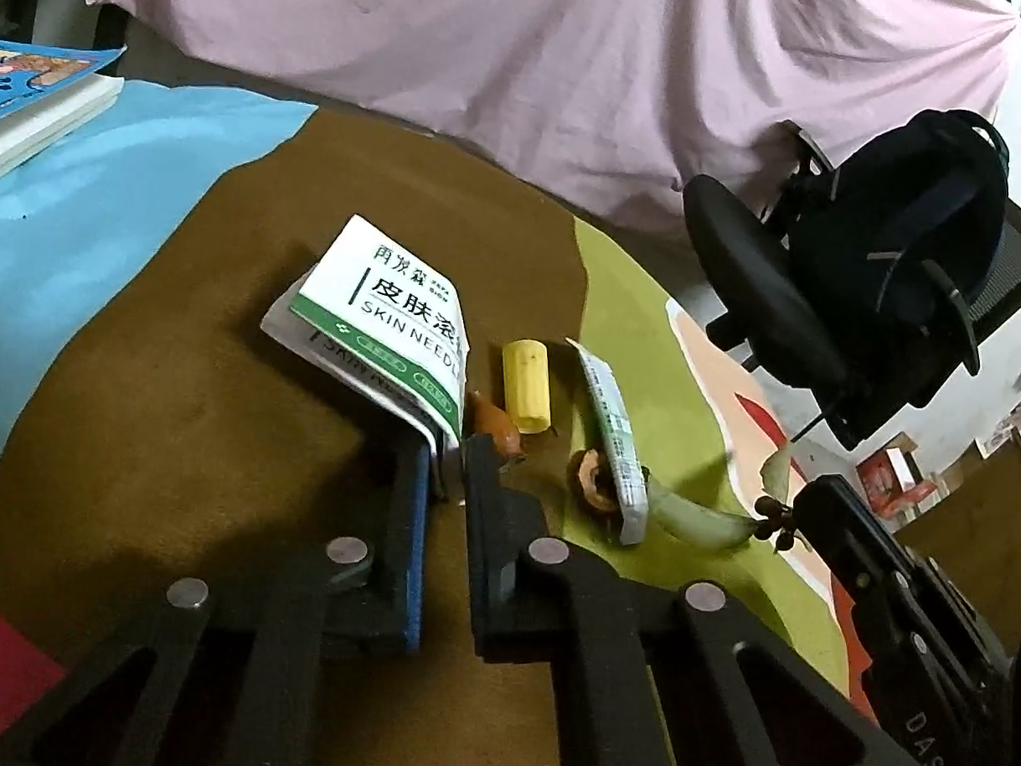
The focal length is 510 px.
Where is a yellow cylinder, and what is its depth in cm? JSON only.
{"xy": [527, 388], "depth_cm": 16.5}
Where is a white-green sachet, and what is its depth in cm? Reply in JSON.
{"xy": [612, 425], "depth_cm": 17.1}
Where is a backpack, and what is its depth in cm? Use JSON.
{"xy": [883, 273], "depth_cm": 51.6}
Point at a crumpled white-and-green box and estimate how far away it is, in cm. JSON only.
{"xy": [389, 325], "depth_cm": 12.2}
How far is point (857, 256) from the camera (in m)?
0.568
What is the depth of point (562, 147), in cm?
92.3
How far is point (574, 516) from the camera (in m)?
0.150
